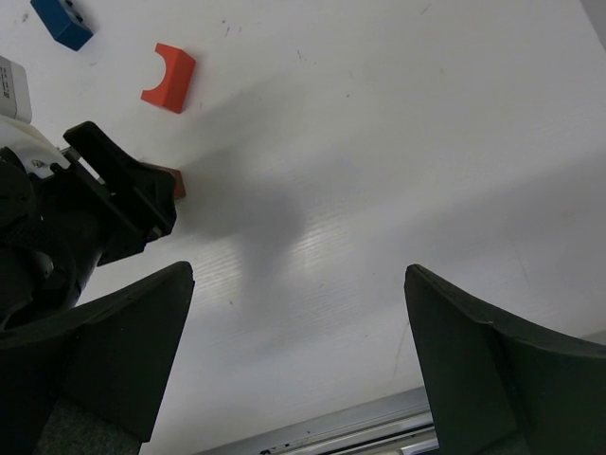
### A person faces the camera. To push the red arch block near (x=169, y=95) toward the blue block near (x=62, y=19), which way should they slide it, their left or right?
right

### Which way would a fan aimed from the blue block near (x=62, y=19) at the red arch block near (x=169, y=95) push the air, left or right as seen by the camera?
right

